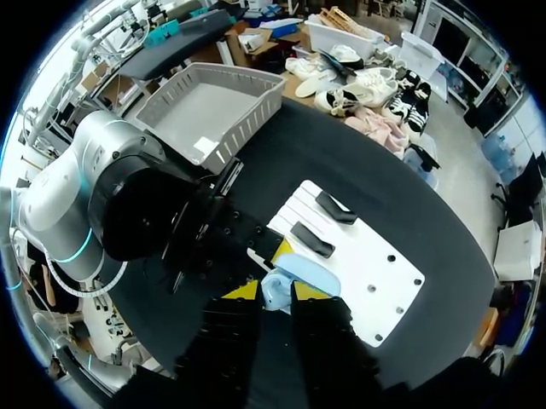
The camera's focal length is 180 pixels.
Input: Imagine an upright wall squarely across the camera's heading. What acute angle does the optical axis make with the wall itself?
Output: 18 deg
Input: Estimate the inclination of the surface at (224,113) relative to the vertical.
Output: 90 deg
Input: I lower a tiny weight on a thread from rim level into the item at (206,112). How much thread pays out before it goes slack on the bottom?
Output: 0.078 m
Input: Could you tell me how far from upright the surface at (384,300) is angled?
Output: 90 deg
